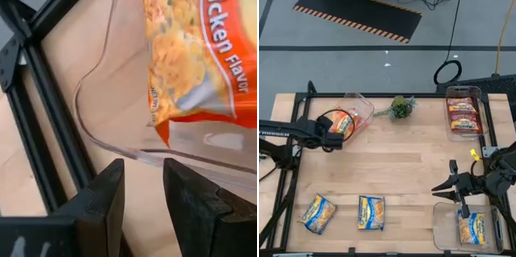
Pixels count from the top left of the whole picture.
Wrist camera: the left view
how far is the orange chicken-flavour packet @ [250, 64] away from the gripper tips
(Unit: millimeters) 76 mm
